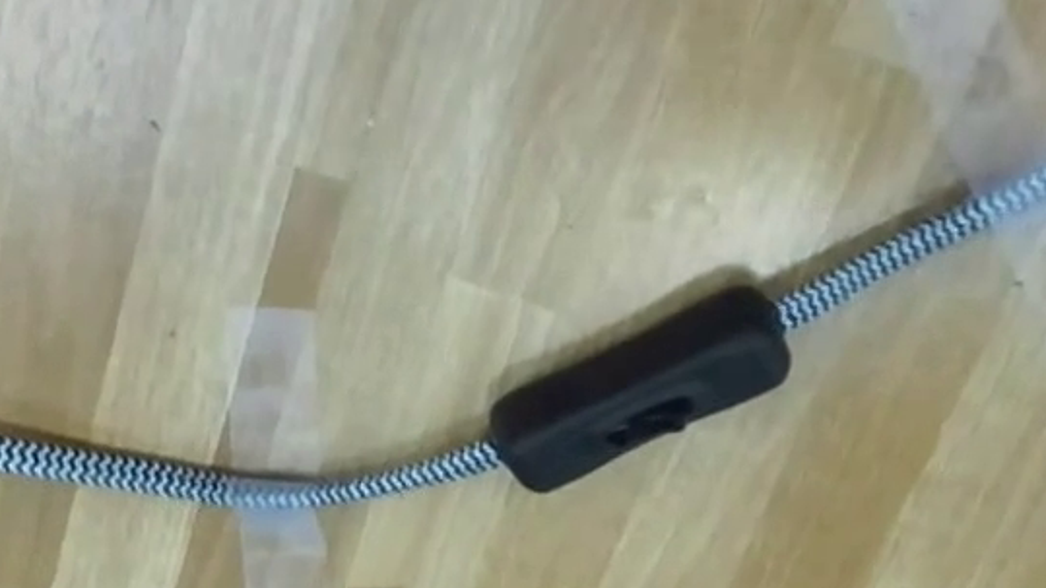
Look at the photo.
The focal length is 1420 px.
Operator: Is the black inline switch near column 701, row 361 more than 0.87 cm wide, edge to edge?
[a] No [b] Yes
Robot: [b] Yes
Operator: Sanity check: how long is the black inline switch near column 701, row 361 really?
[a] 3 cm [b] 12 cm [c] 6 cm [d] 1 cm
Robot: [c] 6 cm
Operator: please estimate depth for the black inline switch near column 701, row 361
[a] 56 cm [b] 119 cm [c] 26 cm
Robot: [c] 26 cm
